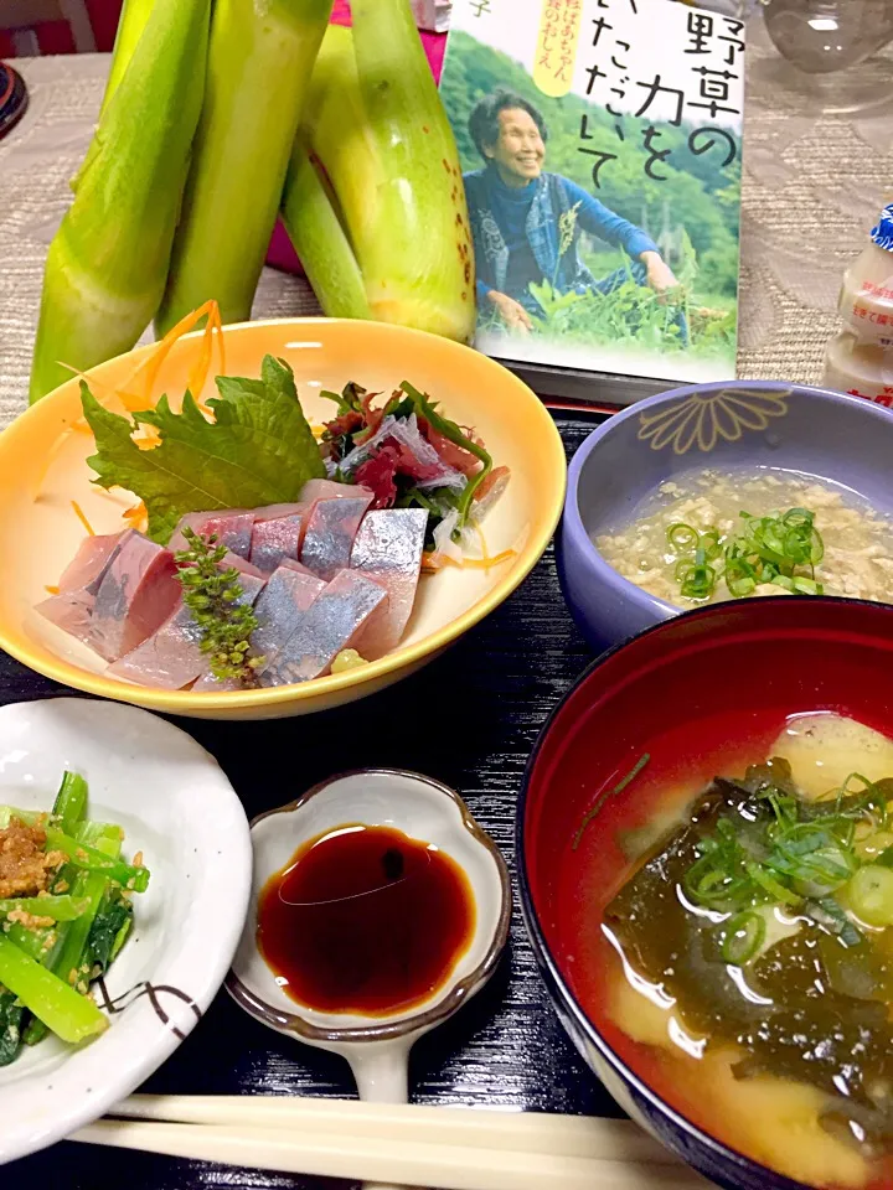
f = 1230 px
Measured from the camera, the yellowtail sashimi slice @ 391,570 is 39.8 cm away.
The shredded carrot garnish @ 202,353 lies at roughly 46.3 cm from the camera.
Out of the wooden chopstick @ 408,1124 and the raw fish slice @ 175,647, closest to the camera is the wooden chopstick.
